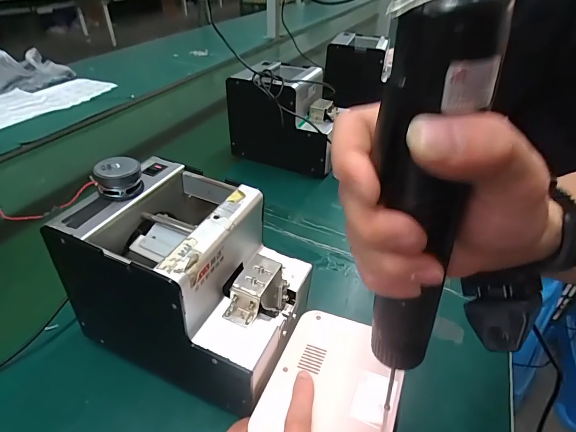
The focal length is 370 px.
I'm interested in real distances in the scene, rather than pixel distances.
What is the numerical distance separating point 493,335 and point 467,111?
0.139 m

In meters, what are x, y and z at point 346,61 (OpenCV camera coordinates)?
(0.128, -0.336, 0.812)

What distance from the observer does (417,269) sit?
16.8cm

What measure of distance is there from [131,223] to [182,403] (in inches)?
6.33

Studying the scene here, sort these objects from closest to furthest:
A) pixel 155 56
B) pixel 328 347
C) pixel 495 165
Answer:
pixel 495 165
pixel 328 347
pixel 155 56

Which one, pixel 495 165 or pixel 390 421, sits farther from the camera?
pixel 390 421

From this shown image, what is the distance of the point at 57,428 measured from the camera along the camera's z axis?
30.5cm

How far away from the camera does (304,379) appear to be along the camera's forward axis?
289 mm

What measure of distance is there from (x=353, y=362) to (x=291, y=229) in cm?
24.3

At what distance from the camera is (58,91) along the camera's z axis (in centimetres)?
93.1

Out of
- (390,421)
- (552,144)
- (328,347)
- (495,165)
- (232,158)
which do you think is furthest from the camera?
(552,144)

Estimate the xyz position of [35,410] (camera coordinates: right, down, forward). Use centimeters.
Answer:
(-21.1, 16.3, 31.3)

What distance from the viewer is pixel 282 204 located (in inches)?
22.35

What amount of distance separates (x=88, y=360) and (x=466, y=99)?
1.213 feet

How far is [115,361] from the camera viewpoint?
1.135ft

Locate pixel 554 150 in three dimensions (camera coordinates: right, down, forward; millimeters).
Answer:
(556, -137, 778)

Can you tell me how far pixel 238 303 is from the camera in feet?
1.017

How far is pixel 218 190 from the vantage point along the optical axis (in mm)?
348

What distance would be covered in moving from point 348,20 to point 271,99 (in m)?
1.769

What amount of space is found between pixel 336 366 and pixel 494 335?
0.135 metres

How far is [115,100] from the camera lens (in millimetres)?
928

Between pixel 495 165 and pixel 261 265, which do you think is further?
pixel 261 265

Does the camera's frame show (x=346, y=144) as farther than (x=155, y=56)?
No
